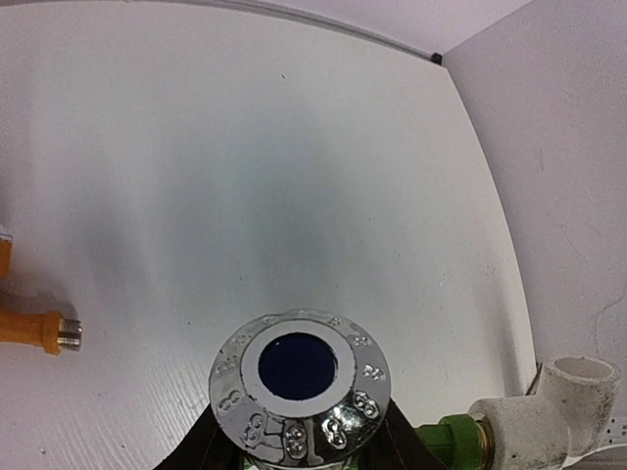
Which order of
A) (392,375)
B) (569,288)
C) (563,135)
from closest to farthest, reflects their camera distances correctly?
(392,375) < (563,135) < (569,288)

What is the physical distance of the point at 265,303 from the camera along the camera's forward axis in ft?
0.862

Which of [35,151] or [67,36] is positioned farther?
[67,36]

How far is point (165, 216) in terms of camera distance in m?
0.233

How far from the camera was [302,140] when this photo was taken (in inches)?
12.94

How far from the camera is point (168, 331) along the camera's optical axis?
21.3cm

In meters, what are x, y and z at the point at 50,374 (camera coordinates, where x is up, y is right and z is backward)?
(-0.094, -0.165, -0.158)

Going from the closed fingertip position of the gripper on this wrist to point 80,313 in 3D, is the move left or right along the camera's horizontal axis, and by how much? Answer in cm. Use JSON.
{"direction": "left", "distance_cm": 14.9}

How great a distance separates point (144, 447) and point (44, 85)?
283 millimetres

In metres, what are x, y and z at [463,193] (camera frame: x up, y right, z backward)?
(0.059, 0.263, -0.509)

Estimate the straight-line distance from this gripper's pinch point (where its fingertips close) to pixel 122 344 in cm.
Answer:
16.0

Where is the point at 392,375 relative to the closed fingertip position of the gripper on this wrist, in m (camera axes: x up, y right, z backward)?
(-0.103, 0.092, -0.228)

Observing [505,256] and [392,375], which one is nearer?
[392,375]

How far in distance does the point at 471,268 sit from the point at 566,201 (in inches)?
11.39

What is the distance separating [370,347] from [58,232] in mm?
216

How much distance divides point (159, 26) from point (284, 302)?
0.288 m

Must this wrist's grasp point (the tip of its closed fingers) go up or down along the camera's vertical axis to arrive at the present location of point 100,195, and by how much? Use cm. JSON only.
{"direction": "up", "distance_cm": 7.6}

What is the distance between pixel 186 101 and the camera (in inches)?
10.43

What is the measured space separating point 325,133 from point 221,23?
0.170 m

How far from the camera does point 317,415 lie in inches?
2.25

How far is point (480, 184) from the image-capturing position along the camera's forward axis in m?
0.563

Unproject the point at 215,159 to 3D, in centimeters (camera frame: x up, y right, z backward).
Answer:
(5.8, -7.5, -26.8)

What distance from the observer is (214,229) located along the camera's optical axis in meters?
0.254

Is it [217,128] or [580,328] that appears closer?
[217,128]

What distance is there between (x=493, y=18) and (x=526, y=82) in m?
0.154

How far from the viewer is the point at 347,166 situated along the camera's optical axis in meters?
0.358

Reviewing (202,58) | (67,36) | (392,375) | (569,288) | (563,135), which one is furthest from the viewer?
(569,288)
